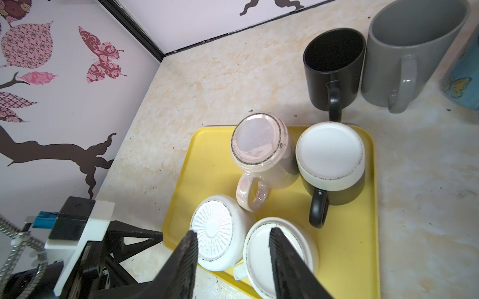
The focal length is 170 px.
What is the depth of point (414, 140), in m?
0.237
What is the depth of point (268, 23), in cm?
50.1
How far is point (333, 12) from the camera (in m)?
0.398
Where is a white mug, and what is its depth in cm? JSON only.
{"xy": [262, 148], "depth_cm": 21.5}
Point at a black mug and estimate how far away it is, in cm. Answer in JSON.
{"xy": [333, 56], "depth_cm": 28.8}
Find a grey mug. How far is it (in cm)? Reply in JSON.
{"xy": [415, 28], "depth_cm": 22.0}
